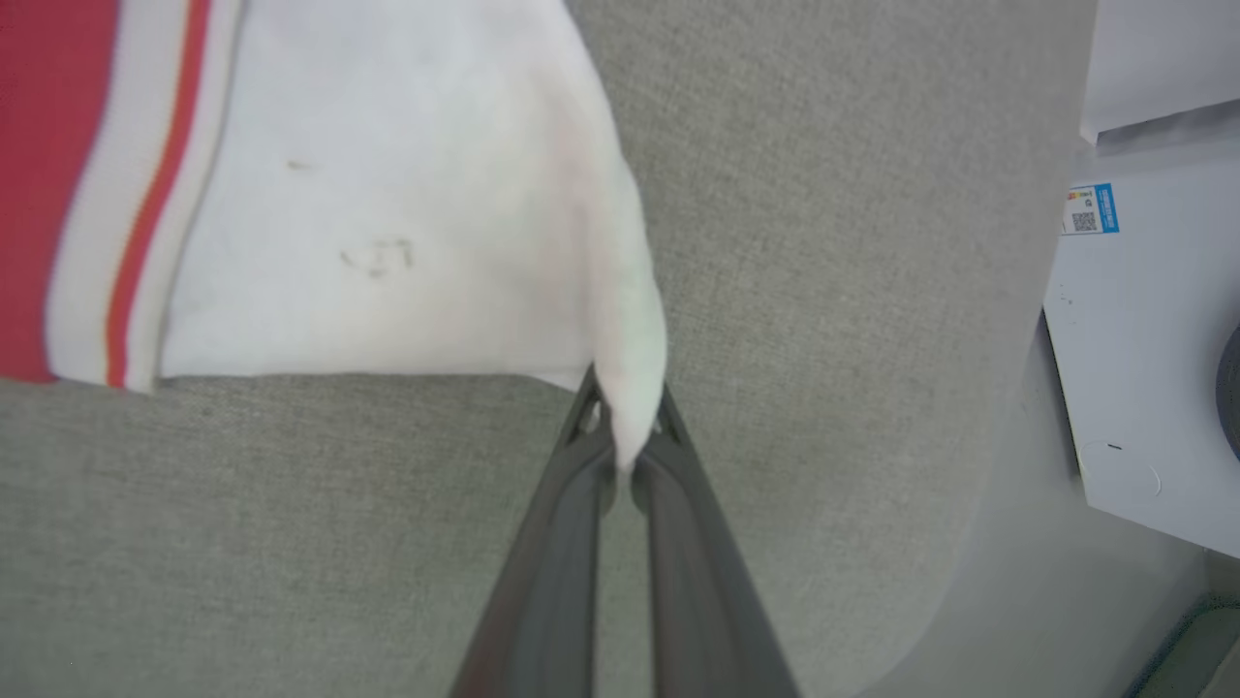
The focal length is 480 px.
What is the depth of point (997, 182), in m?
0.18
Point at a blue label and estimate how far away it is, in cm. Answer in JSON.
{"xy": [1104, 195], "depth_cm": 58.8}
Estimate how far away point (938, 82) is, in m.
0.17
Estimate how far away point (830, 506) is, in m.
0.17
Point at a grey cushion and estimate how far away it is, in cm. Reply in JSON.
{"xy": [256, 524], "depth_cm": 10.7}
